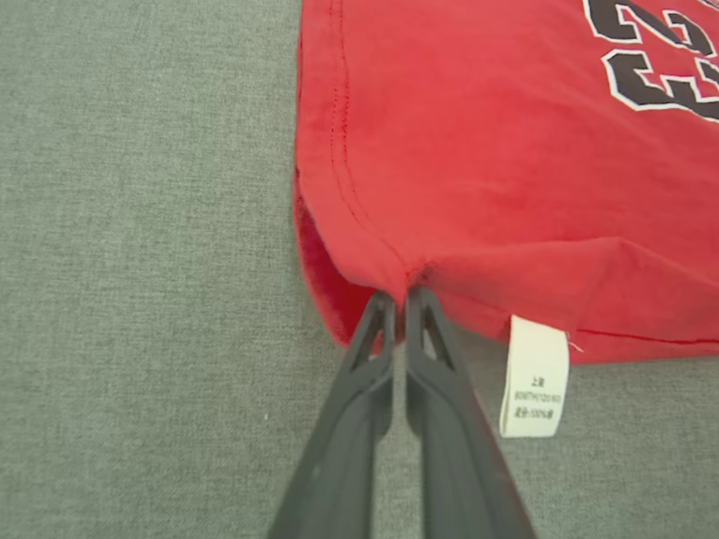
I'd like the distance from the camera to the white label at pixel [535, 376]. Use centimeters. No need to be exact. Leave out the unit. 13
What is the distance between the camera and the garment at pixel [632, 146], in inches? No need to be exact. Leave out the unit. 8
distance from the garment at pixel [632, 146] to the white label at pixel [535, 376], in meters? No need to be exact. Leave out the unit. 0.12
